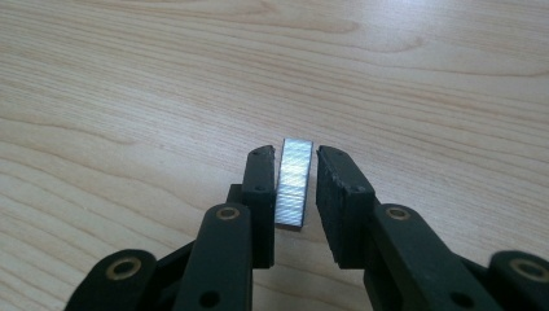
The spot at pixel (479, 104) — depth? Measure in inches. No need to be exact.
Depth: 5 inches.

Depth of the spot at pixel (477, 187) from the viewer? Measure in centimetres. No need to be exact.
The camera is 12 centimetres from the spot at pixel (477, 187).

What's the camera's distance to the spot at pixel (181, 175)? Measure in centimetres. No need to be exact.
13 centimetres, roughly.

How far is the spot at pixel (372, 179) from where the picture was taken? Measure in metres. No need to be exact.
It's 0.12 metres away.

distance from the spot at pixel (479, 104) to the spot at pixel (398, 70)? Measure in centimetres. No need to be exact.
~4 centimetres

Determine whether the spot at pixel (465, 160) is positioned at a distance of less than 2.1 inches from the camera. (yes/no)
no

